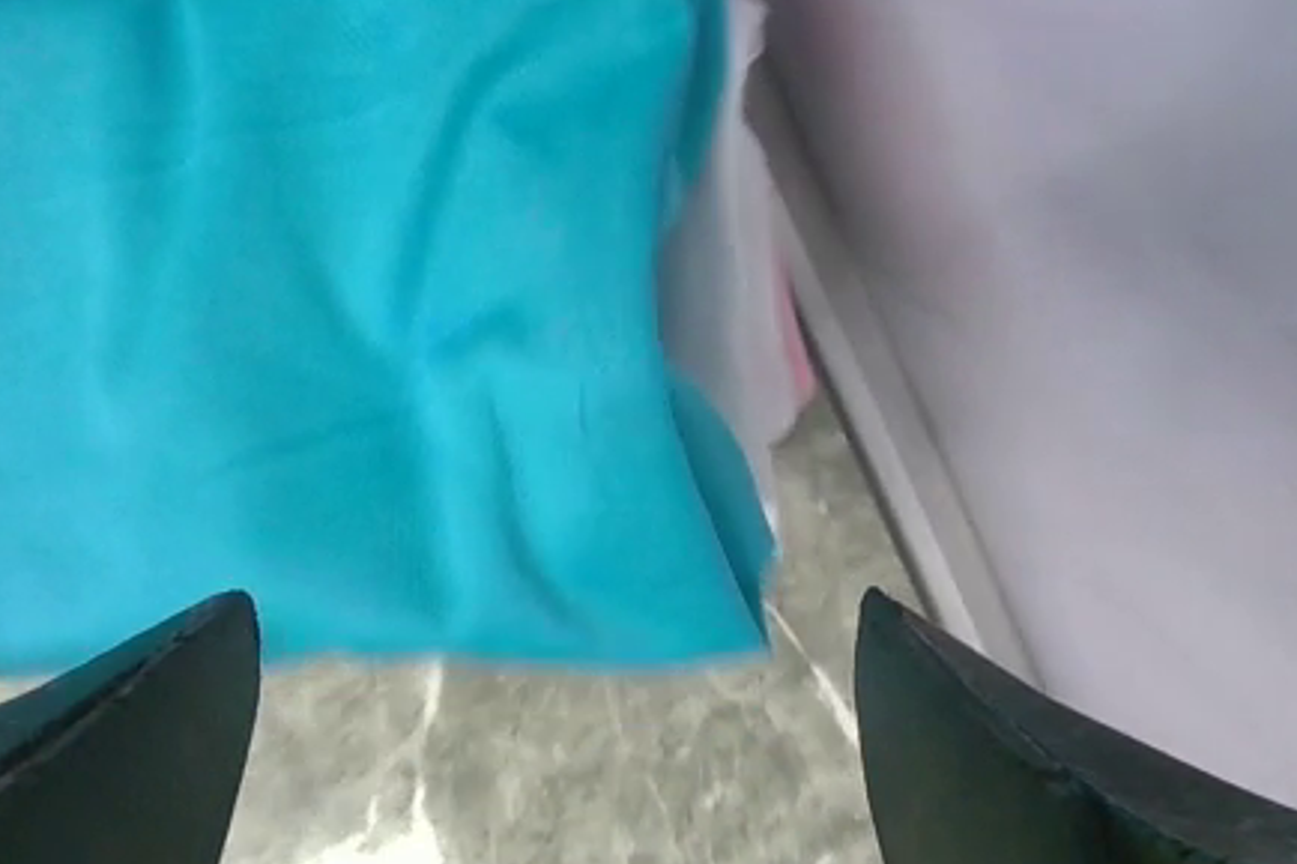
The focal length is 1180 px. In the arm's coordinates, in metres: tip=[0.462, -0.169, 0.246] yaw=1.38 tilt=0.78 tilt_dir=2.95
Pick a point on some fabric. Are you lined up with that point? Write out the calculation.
Fabric: pixel (404, 142)
Going straight down, the gripper lands at: (570, 518)
Gap right in the image ≈ -0.037 m
Gap up in the image ≈ 0.081 m
Image right, in the arm's axes = (cos(yaw), sin(yaw)) = (cos(1.38), sin(1.38)) = (0.190, 0.982)
Image up, in the arm's axes = (-sin(yaw), cos(yaw)) = (-0.982, 0.190)
Move = gap right × image right + gap up × image up = -0.037 × (0.190, 0.982) + 0.081 × (-0.982, 0.190) = (-0.087, -0.021) m
New position = tip + move = (0.462, -0.169) + (-0.087, -0.021) = (0.375, -0.190) m
Length of the move = √((-0.087)² + (-0.021)²) = 0.089 m
Lined up (within 0.02 m)? 0.089 ≥ 0.02, so no
